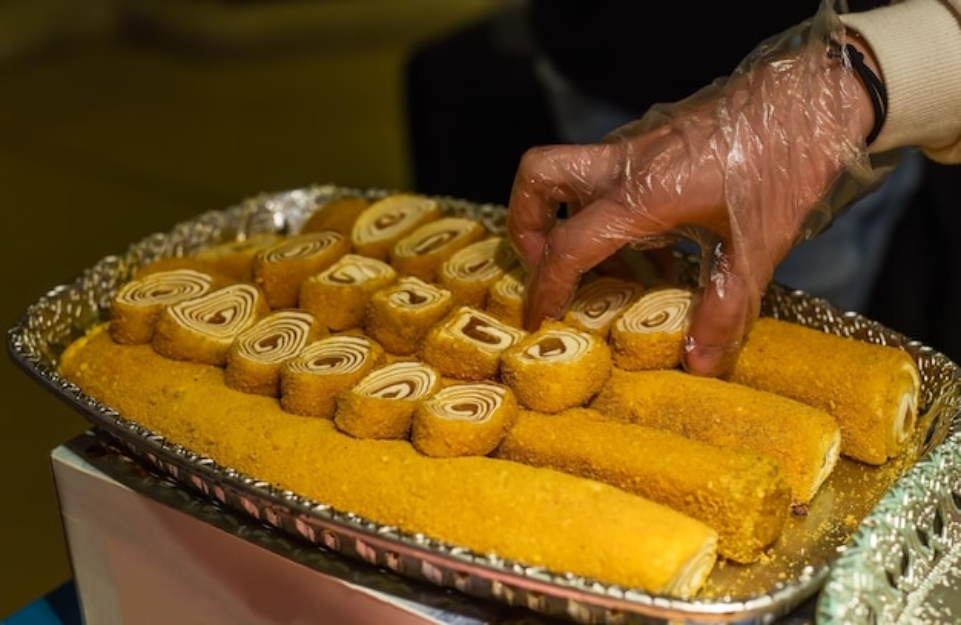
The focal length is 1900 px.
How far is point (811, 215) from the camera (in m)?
0.781
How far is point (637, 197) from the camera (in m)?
0.758
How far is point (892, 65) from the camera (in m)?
0.784
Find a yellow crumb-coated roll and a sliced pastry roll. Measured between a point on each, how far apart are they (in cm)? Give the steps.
Yellow crumb-coated roll: pixel (407, 479), depth ~ 72.4 cm
Sliced pastry roll: pixel (837, 383), depth ~ 78.7 cm
Offset across the image ~ 17.9 cm
Depth offset = 78.7 - 72.4 = 6.3 cm
Distance = sqrt(offset across the image**2 + depth offset**2) = sqrt(17.9**2 + 6.3**2) = 19.0 cm
